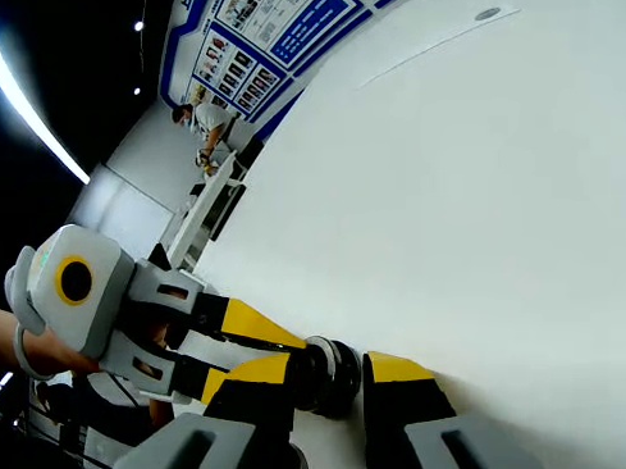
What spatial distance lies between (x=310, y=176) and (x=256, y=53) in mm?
2726

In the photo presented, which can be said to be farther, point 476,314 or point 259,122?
point 259,122

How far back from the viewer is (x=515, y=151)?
0.11 metres

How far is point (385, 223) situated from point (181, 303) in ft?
0.45

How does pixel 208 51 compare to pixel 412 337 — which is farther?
pixel 208 51

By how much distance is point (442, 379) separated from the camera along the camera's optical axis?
89 mm

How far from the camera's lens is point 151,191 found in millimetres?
3750

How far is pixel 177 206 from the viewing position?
3949 millimetres

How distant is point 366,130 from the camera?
274 mm

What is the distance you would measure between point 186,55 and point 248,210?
338.7 cm

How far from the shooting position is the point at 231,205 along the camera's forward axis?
0.62 meters

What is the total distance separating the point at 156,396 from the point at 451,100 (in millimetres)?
293

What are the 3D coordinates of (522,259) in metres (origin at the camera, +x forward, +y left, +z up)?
(0.087, -0.086, -0.011)

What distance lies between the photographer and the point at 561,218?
0.08 meters

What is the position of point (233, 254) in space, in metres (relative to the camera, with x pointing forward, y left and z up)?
(0.417, 0.126, -0.032)

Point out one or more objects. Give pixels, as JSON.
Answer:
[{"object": "black rubber ring", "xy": [348, 376]}]

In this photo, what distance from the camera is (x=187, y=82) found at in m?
3.07

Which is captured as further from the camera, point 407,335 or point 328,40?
point 328,40
